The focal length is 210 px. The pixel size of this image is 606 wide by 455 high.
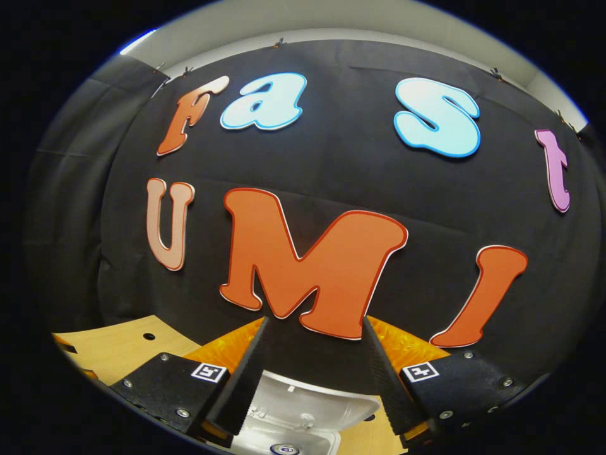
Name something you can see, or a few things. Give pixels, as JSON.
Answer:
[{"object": "pop can", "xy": [285, 448]}]

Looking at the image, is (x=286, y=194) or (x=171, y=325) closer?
(x=286, y=194)

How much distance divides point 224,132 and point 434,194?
18.65 inches

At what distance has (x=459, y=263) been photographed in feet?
0.892

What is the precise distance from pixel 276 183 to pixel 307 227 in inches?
4.35

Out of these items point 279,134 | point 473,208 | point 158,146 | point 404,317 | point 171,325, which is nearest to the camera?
point 473,208

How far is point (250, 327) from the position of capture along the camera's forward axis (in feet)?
0.410

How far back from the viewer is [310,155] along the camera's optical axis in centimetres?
34.5

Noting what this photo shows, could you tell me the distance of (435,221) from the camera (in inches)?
11.14

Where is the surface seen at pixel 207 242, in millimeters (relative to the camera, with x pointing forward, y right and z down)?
(431, -221, 39)

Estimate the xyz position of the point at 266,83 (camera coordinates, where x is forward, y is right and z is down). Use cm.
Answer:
(38.7, -10.2, -42.1)

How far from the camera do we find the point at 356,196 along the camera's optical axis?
1.057ft

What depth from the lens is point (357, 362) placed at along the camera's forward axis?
356 millimetres

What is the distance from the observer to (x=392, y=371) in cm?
6.4

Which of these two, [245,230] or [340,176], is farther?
[245,230]

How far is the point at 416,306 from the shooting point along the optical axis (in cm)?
30.5

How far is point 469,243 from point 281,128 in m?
0.433

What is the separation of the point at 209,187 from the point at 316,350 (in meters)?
0.485
